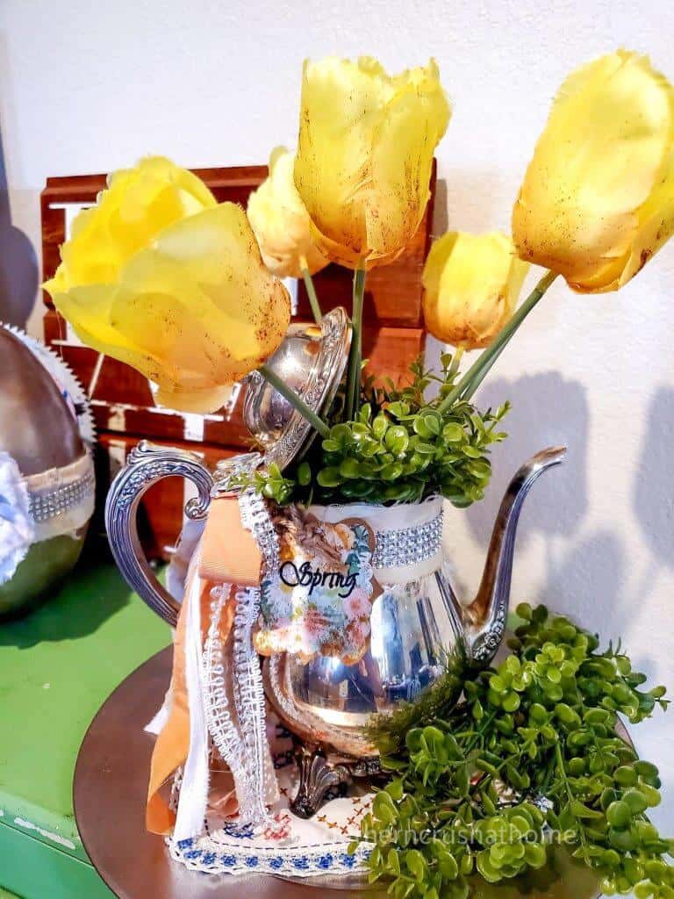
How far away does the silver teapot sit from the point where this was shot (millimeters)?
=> The silver teapot sits about 446 mm away.
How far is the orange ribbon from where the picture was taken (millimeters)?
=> 416 mm, roughly.
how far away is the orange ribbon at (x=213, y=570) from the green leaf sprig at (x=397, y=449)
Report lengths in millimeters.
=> Around 115 mm.
